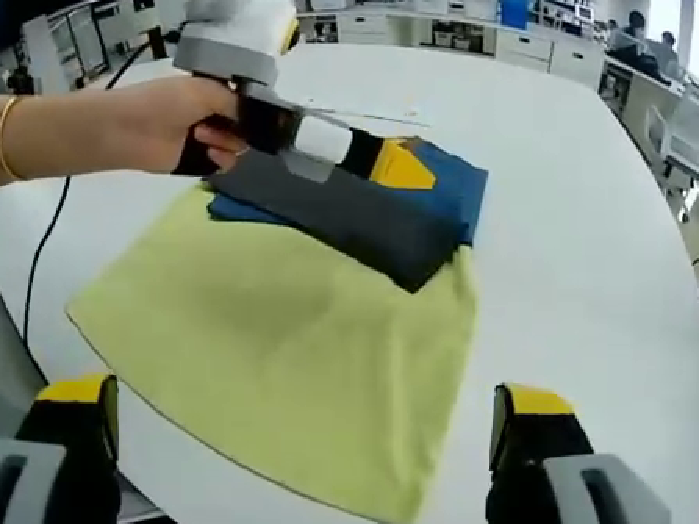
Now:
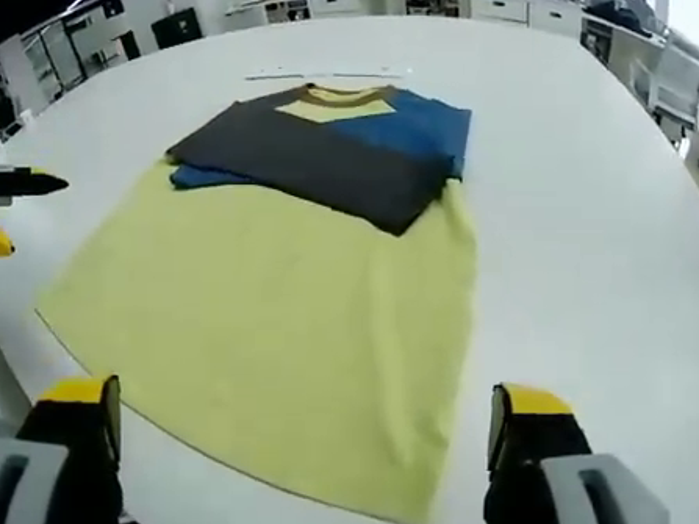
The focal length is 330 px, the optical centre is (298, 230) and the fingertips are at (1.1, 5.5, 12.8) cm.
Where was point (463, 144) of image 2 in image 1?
[478, 207]
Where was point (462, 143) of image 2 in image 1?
[476, 206]
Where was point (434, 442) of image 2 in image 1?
[424, 464]
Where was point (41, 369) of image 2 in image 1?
[68, 369]
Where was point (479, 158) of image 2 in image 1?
[489, 223]
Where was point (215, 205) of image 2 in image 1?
[248, 240]
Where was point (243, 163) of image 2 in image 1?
[278, 204]
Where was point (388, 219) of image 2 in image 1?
[405, 277]
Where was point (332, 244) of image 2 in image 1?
[353, 293]
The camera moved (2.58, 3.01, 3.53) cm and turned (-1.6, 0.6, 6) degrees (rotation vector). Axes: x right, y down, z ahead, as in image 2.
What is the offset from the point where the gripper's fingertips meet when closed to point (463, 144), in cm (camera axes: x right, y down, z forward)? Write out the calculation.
Same point in image 1: (478, 207)
Lens distortion: too large to triangulate
Depth by eye ≈ 27.4 cm
Right of the camera ≈ 15.5 cm
Down from the camera ≈ -8.0 cm
Offset = (right, down, depth) − fingertips = (15.5, -8.0, 27.4) − (1.1, 5.5, 12.8) = (14.4, -13.5, 14.6) cm
Between the fingers? no
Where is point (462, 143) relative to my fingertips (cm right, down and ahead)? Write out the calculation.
Same point in image 1: (476, 206)
Lens distortion: too large to triangulate
Depth by eye ≈ 27.8 cm
Right of the camera ≈ 15.5 cm
Down from the camera ≈ -8.3 cm
Offset = (right, down, depth) − fingertips = (15.5, -8.3, 27.8) − (1.1, 5.5, 12.8) = (14.4, -13.8, 15.0) cm
Between the fingers? no
